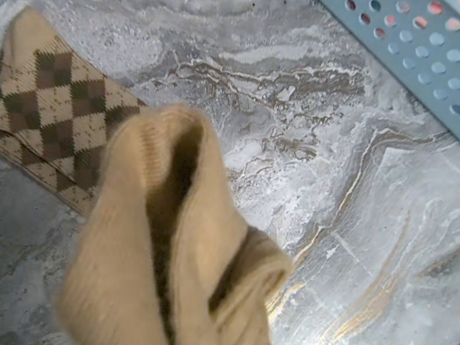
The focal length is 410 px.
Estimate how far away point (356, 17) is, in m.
0.310
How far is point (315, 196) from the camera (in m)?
0.287
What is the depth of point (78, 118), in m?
0.278
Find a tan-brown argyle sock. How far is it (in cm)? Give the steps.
Pixel: (50, 114)
Opposite edges: (14, 165), (88, 62)
Span in the image = √((88 − 14)² + (165 − 62)²) = 127 px
Actual span ≈ 8.4 cm
Distance = focal length × actual span ÷ span in the image = 410 × 8.4 ÷ 127 = 27.1 cm
